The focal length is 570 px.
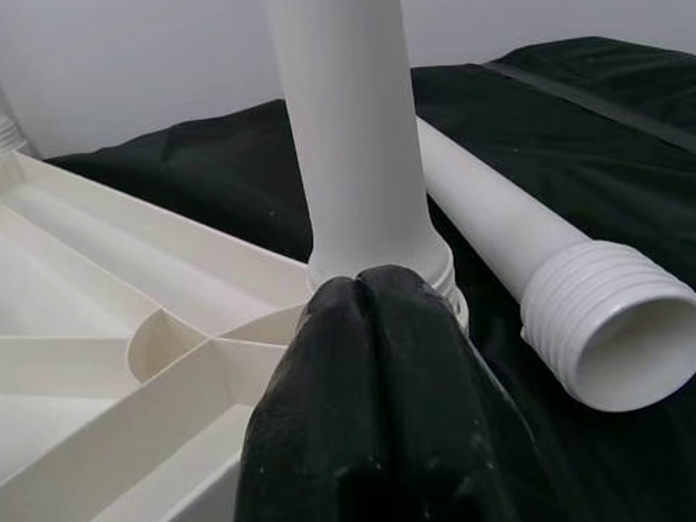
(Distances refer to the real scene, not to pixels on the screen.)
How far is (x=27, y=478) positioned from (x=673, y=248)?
0.274m

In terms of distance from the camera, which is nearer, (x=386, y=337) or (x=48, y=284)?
(x=386, y=337)

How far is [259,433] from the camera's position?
0.065 metres

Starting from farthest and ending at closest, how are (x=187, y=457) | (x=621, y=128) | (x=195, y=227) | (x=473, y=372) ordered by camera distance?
(x=621, y=128)
(x=195, y=227)
(x=187, y=457)
(x=473, y=372)

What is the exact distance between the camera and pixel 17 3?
44.9 centimetres

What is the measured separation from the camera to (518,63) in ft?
1.766

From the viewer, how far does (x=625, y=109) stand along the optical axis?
43.2 cm

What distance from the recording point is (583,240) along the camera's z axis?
0.200 metres

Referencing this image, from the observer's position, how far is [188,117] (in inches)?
20.41

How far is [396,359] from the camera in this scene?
2.59 inches

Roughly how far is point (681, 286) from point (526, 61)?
0.427 metres

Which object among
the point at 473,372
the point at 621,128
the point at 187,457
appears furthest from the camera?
the point at 621,128

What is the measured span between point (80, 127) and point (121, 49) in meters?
0.083

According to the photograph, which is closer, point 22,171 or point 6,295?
point 6,295

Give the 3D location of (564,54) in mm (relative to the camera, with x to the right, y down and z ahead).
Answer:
(202, -194, 532)

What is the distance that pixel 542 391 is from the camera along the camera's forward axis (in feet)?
0.658

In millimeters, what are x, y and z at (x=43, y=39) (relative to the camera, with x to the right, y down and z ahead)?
(-264, -192, 465)

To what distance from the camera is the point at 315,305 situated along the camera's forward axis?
86 mm

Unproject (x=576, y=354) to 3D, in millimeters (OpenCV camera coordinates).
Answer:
(66, 27, 168)

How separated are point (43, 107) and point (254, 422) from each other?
521 millimetres

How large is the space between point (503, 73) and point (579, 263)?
391mm

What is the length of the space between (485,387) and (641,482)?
0.136 metres

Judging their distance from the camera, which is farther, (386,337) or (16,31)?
(16,31)
